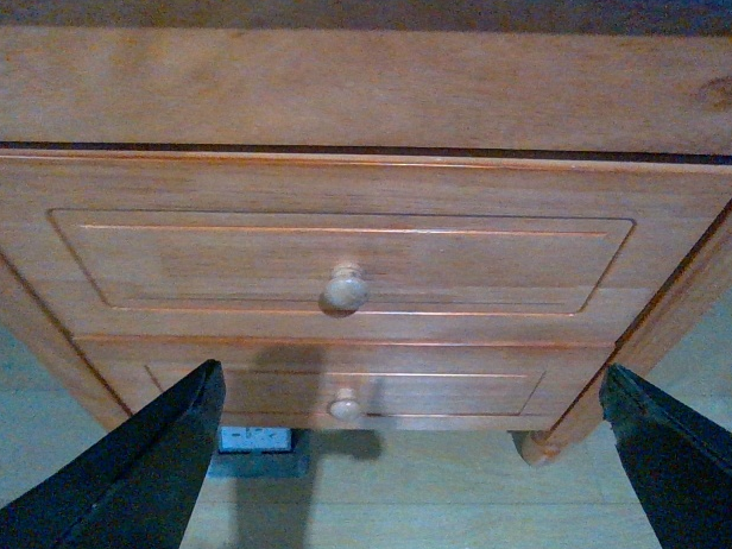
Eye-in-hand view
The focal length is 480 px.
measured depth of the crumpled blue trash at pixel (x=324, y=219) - Not visible.
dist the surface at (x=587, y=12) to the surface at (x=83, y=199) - 21.9 cm.
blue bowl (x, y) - No blue bowl in view.
